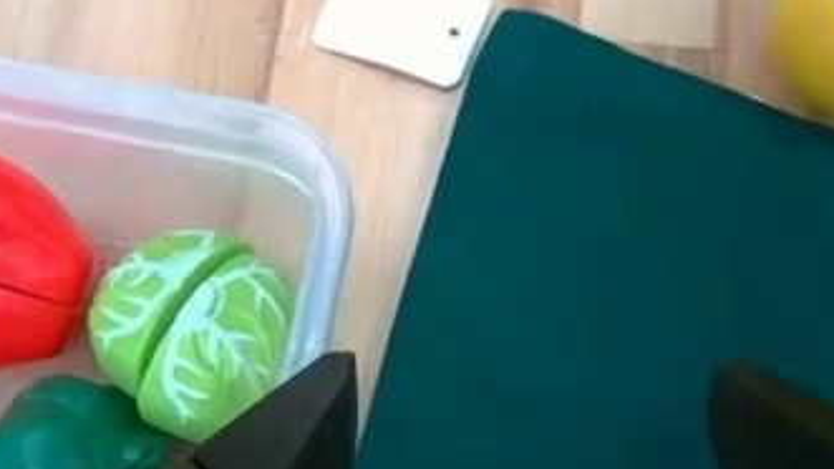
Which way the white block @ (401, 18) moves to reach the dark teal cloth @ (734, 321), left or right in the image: right.
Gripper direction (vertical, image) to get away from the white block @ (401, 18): down.
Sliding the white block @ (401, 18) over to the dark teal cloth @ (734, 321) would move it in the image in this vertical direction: down.
